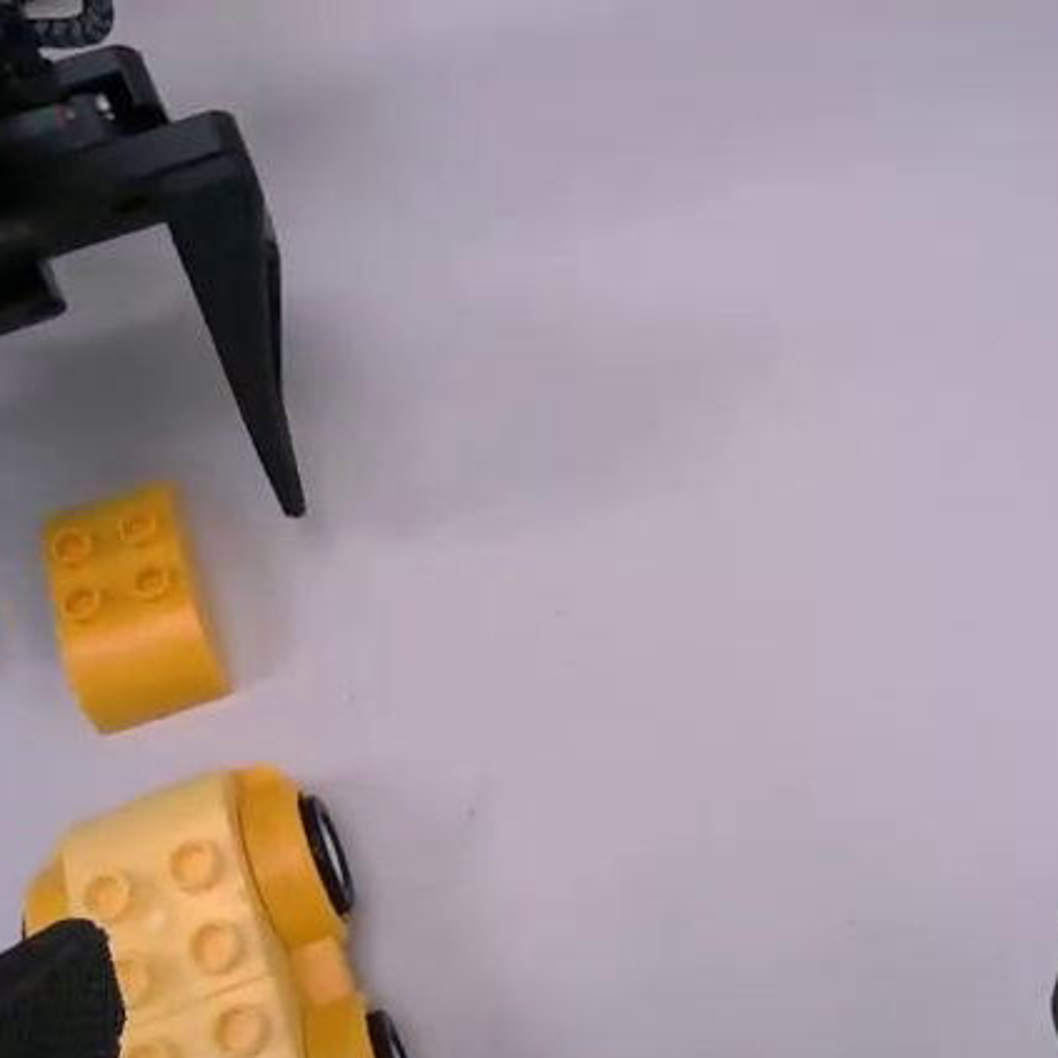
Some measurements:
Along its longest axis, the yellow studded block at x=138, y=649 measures 5.6 centimetres.
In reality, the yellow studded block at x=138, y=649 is 3.3 centimetres wide.
